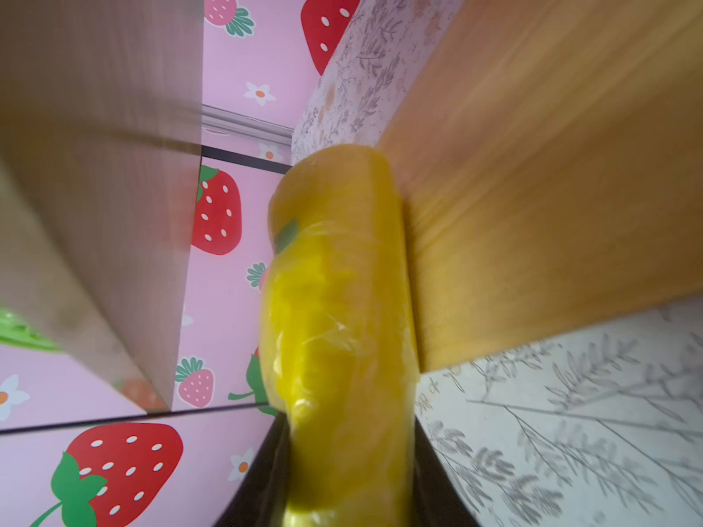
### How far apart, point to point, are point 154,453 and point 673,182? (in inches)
About 29 inches.

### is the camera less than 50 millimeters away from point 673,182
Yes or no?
No.

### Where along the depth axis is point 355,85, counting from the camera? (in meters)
About 0.37 meters.

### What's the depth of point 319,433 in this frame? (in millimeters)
About 70 millimeters.

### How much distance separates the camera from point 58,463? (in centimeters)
About 48 centimeters.

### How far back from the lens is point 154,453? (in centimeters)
About 54 centimeters.

